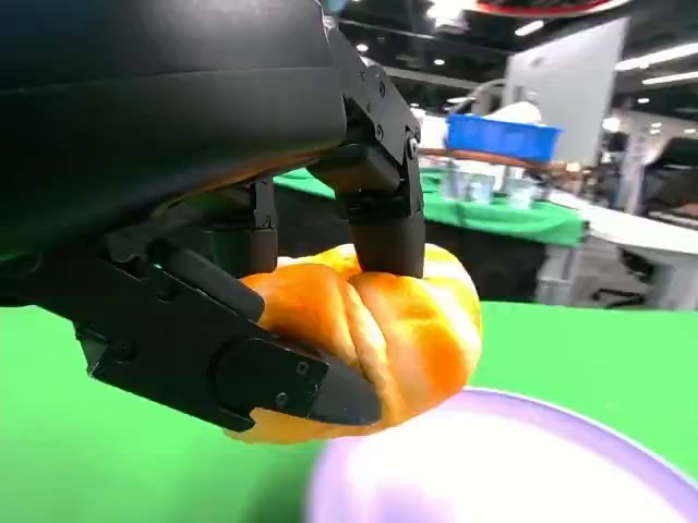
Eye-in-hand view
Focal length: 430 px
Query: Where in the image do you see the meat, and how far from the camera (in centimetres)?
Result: I'd need a view that shows the meat, and this one doesn't.
Query: How much distance separates the camera from point (491,63)? Answer in a sentence.
Result: Point (491,63) is at a depth of 515.1 centimetres.
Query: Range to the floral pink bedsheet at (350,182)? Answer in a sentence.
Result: The camera can't see the floral pink bedsheet from here.
